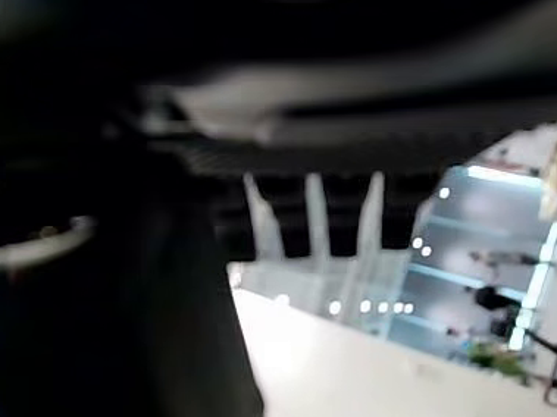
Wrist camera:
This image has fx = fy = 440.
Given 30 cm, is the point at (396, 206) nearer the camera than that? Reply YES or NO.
YES
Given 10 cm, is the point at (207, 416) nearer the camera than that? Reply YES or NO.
YES
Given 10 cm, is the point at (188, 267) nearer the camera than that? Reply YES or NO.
YES
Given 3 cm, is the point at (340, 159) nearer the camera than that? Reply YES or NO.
NO
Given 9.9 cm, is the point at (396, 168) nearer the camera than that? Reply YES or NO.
YES
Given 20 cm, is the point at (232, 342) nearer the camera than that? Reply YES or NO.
YES
